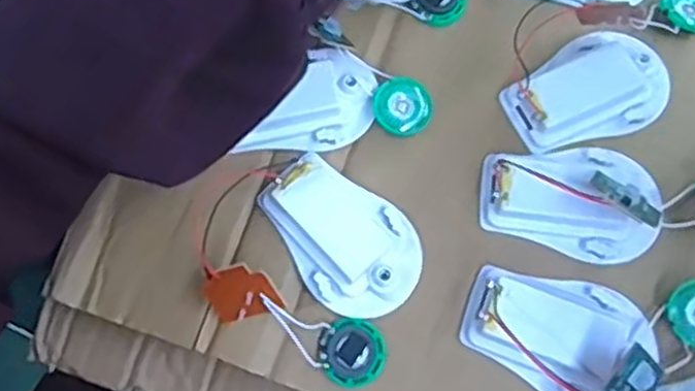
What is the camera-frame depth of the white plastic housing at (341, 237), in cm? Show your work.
Edges: (279, 176), (406, 301)
True size across the view: about 8.0 cm
Apparent size = sqrt((406 - 279)^2 + (301 - 176)^2) = 178 px
Focal length: about 760 px
Distance = focal length * true size / apparent size = 760 * 8.0 / 178 = 34.2 cm
